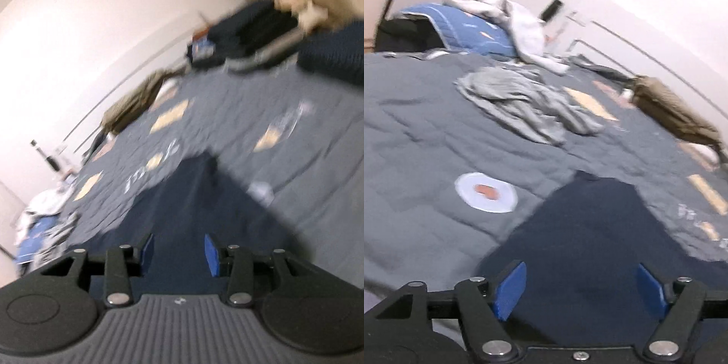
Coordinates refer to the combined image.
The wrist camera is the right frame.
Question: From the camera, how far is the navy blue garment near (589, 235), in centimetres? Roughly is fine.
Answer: 29 cm

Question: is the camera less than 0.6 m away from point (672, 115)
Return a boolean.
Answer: False

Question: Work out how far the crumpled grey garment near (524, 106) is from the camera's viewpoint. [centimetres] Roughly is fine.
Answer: 49 cm

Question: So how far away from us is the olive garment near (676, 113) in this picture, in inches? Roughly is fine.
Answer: 57 in

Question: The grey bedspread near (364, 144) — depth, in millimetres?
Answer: 268 mm

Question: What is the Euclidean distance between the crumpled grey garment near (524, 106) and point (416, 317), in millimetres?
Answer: 455 mm

